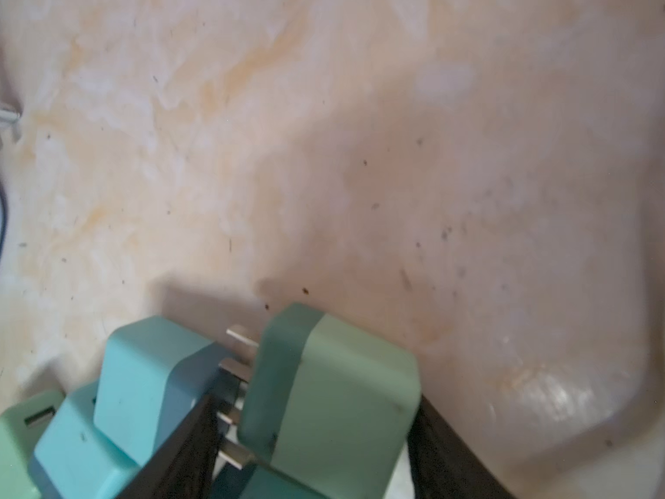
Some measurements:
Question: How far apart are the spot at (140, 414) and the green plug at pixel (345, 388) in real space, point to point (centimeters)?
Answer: 7.4 cm

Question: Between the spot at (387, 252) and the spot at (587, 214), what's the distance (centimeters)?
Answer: 5.3 cm

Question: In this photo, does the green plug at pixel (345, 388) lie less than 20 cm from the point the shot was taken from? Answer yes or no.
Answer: yes

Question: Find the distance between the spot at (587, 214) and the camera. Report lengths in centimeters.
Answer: 8.6 cm

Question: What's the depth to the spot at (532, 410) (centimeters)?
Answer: 9.2 cm

